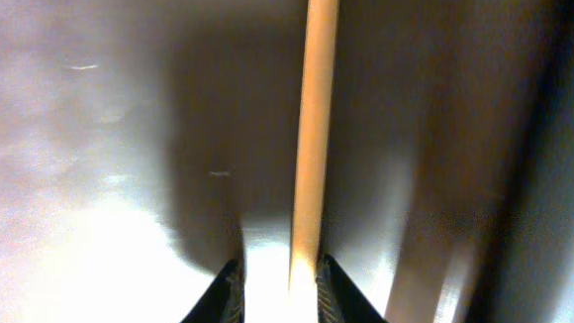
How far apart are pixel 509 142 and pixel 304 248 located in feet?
0.213

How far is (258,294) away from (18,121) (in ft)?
0.266

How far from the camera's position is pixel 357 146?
0.290 feet

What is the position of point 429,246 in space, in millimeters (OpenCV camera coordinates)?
(43, 26, 98)

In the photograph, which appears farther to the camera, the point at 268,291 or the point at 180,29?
the point at 268,291

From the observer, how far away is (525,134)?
91mm

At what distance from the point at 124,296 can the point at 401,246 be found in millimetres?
86

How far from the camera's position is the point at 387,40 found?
8.1cm

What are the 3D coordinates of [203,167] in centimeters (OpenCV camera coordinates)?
(-2.3, 0.2, 8.7)

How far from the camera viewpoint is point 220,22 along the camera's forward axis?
0.077 m

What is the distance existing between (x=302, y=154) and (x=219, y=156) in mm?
22

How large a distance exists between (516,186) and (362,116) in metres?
0.052

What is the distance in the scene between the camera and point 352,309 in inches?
2.60

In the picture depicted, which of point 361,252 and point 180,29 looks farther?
point 361,252

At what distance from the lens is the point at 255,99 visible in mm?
83

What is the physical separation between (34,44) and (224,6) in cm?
4.7

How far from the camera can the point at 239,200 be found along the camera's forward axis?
9.0 cm

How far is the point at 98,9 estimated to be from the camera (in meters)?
0.074

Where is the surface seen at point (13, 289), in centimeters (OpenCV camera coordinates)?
(-8.2, 3.8, 9.3)

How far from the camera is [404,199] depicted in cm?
9.3
